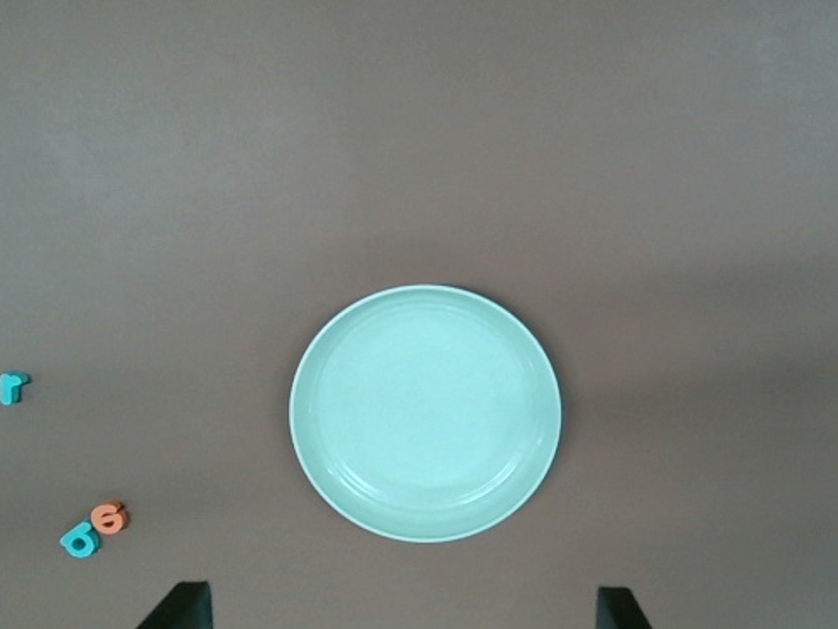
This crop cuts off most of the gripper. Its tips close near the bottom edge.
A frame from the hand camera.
Is the blue plate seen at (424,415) less than 14 centimetres away from the gripper tips or not? Answer: No.
